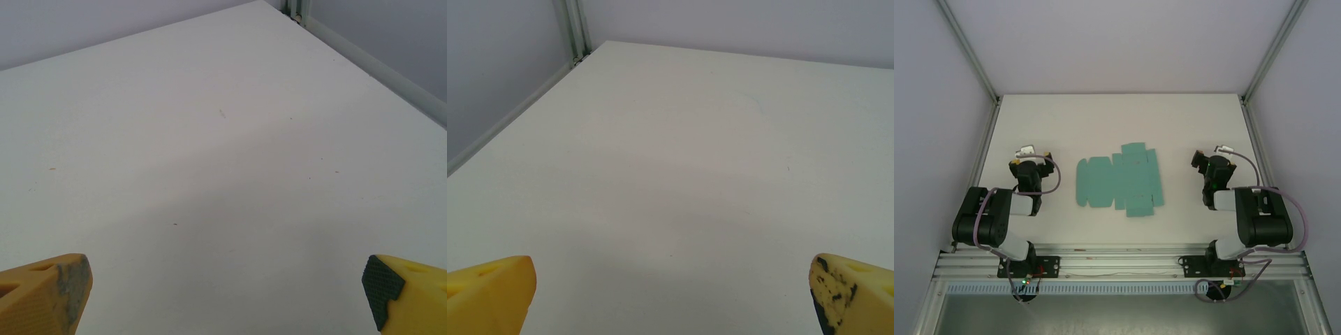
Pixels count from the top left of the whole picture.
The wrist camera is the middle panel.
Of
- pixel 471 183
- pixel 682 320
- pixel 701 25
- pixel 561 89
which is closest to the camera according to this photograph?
pixel 682 320

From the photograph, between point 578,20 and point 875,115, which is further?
point 578,20

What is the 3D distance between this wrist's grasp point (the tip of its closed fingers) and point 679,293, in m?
0.08

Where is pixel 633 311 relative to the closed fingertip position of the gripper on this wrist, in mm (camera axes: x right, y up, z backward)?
(-22, -49, -65)

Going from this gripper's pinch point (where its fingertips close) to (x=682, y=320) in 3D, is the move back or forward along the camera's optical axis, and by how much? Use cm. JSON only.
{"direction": "forward", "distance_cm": 6.2}

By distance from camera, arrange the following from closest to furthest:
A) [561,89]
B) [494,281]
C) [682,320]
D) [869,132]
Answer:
1. [494,281]
2. [682,320]
3. [869,132]
4. [561,89]

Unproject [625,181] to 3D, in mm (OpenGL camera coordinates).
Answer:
(-35, -12, -231)

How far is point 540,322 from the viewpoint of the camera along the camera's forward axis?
15.5cm

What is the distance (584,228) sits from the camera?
0.651 ft

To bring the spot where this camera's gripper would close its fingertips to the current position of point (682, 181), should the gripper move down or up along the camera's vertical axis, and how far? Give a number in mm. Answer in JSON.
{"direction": "up", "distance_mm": 23}

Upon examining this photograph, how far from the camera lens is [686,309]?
0.16m

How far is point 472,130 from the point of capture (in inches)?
12.68

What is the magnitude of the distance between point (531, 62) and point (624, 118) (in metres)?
0.20

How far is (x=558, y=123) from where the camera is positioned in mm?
291

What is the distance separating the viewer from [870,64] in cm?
38.8

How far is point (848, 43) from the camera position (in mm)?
380

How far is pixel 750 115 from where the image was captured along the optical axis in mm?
298

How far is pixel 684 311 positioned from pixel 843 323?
0.328ft

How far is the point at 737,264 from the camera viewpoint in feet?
0.58

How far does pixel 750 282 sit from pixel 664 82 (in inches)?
10.46

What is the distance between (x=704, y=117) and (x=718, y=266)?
0.17 metres

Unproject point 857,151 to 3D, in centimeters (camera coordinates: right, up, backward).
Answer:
(17.9, 1.5, -25.6)

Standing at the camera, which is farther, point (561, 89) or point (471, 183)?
point (561, 89)

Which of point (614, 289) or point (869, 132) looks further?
point (869, 132)

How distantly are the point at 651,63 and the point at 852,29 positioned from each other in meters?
0.28

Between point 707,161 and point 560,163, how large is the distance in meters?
0.13

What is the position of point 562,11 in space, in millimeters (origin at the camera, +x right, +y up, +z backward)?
(-168, 247, -430)
